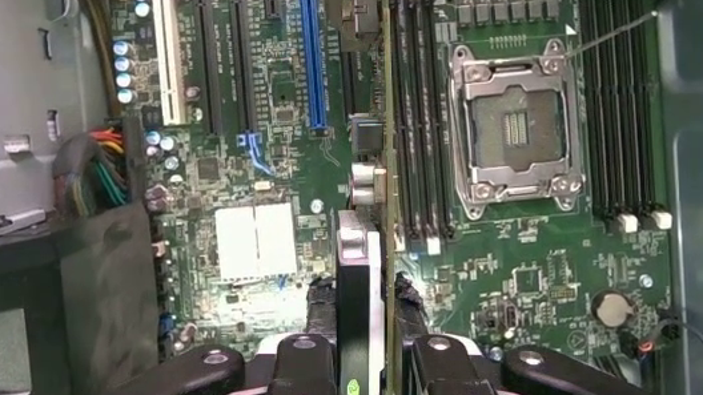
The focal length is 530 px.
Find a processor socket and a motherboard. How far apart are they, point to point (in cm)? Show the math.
Processor socket: at (514, 107), depth ≈ 30.8 cm
Motherboard: at (529, 142), depth ≈ 30.9 cm
Gap in the image plane ≈ 2.3 cm
Depth gap = 30.9 - 30.8 = 0.1 cm
Straight-line distance = √(gap in the image plane² + depth gap²) = √(2.3² + 0.1²) = 2.3 cm
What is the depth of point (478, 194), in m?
0.307
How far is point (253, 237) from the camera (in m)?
0.304
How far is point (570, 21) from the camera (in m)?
0.310
